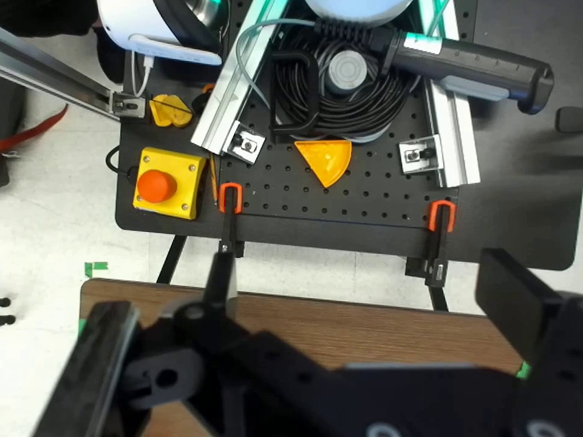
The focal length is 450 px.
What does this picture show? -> It shows an overhead view of a cluttered dark workbench beside a wooden surface, with a gripper in the foreground.
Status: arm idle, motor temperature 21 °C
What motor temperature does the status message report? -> 21 °C
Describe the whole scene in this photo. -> A dark table with a perforated plate holds metal rails, a coil of black cable, clamps and several other items, seen from above. Below it is a wooden surface, with pale flooring visible around the furniture. Dark, blurry parts of the gripper fill the bottom of the view.
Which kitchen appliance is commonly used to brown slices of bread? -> A toaster
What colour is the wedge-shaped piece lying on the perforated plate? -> The wedge-shaped piece is yellow-orange.
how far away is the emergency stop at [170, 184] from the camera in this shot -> Somewhere near 56.8 centimetres.
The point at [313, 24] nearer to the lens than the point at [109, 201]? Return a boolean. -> True
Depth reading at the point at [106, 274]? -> Estimated at 137.3 centimetres.
